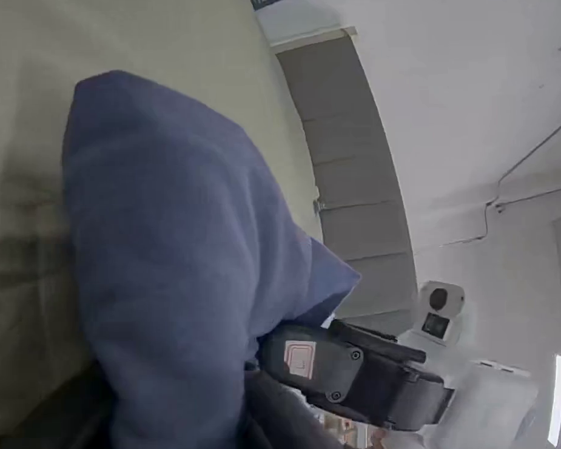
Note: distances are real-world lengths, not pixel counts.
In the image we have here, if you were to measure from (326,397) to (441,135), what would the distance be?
2728mm

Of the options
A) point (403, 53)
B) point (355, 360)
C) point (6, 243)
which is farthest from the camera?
point (403, 53)

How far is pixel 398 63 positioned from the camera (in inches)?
60.55

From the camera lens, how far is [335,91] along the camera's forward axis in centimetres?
113.4

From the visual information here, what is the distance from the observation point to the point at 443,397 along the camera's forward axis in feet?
0.629

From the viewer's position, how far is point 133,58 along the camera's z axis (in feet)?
0.441

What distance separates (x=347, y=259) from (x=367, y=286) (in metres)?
0.098

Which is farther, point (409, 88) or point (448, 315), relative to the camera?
point (409, 88)

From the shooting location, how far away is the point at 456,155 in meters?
3.052

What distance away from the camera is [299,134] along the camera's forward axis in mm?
979

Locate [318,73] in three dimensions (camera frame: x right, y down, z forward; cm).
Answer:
(15.8, -52.7, 115.6)

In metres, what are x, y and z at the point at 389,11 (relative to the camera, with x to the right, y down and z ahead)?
(0.487, -0.809, 1.179)

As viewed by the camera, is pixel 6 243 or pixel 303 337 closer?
pixel 6 243

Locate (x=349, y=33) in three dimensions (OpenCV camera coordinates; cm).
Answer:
(30.1, -70.7, 118.8)

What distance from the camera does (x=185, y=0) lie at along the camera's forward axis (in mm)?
236

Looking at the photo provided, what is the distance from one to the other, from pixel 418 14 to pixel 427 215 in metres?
4.220

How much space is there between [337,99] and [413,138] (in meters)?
1.573

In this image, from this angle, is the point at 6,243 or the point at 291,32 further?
the point at 291,32

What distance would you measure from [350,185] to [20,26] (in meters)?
1.039

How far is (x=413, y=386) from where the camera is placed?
18.0cm

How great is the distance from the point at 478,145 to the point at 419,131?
3.180ft

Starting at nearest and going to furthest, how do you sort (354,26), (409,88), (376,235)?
(376,235), (354,26), (409,88)

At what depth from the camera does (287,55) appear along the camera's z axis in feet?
3.884
